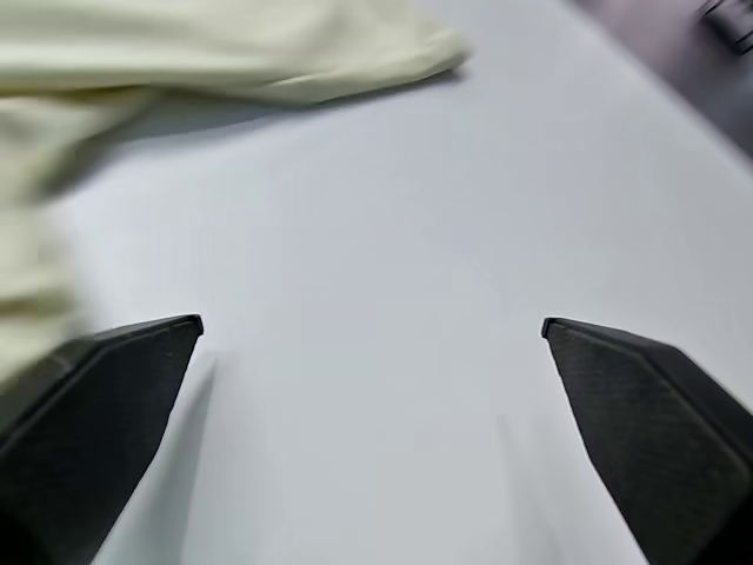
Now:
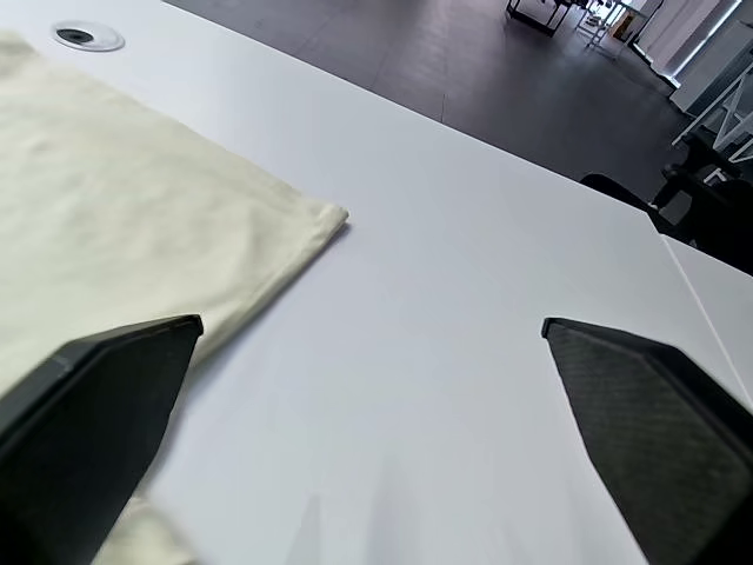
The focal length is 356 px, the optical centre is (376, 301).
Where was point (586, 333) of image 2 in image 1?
on the gripper
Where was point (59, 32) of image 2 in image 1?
out of view
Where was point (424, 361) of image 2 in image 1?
[523, 427]
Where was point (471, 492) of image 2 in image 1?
out of view
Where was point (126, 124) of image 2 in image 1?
out of view
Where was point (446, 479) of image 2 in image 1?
out of view
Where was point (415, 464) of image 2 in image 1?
out of view
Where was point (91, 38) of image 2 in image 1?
out of view
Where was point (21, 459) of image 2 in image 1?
on the gripper
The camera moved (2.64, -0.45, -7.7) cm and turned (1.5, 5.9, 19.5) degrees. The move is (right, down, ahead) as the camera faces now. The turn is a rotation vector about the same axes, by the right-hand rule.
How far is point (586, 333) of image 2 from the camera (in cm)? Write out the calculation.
Same point in image 1: it moves with the camera, so can't triangulate
Depth ~ 8.2 cm
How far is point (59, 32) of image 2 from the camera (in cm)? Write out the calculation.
Same point in image 1: out of view, so can't triangulate
Depth ~ 29.4 cm
